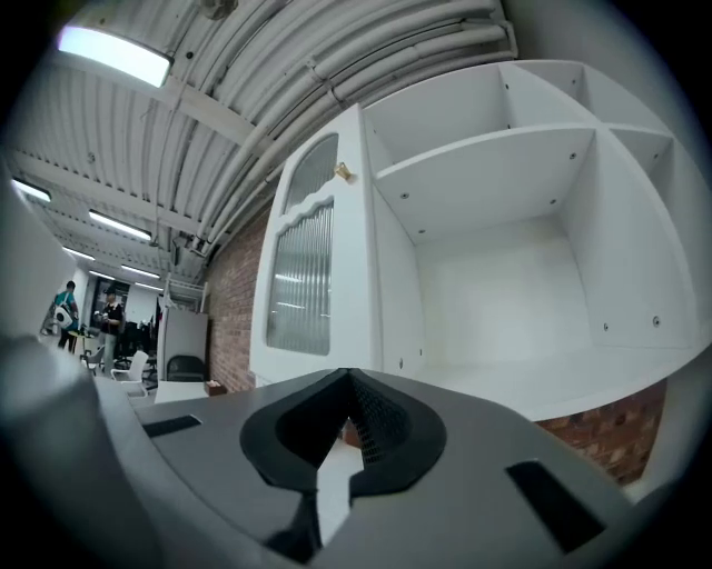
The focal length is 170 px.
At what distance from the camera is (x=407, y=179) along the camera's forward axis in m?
0.23

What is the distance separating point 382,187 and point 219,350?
76.30 inches

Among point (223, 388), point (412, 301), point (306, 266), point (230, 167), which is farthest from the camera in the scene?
point (223, 388)

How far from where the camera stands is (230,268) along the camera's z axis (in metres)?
1.57

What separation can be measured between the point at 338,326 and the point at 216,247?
10.267 ft

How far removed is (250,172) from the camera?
105.9cm

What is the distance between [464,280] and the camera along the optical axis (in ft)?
1.10

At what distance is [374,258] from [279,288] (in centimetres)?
19.6

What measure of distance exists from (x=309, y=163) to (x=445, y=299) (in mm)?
473

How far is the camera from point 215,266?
7.035 feet

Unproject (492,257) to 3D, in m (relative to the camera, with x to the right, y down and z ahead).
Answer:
(0.301, -0.061, 0.308)

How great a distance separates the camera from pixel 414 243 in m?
0.41

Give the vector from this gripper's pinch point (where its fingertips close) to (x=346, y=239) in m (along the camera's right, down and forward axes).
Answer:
(-0.005, -0.112, 0.107)

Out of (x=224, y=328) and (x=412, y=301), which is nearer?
(x=412, y=301)

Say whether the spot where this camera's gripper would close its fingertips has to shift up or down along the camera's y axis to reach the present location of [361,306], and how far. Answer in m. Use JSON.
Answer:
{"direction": "up", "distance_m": 0.030}

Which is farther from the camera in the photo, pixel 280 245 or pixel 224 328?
pixel 224 328

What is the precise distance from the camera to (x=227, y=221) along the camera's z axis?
1561mm

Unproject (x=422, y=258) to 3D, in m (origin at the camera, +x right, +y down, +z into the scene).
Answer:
(0.166, -0.066, 0.400)

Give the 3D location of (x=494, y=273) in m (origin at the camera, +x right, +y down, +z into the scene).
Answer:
(0.298, -0.024, 0.301)

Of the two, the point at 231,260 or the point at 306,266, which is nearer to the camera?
the point at 306,266

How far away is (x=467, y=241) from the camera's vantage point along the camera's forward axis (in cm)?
34.5

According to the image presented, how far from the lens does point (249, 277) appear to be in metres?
1.18

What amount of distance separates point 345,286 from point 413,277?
198 millimetres

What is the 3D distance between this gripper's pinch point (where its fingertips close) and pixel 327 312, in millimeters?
111

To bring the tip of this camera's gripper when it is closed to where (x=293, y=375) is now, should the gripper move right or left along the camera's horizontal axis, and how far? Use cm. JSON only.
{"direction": "left", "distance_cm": 8.6}

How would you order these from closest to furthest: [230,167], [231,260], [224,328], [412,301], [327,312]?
[327,312]
[412,301]
[230,167]
[224,328]
[231,260]

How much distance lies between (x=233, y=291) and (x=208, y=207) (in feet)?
3.09
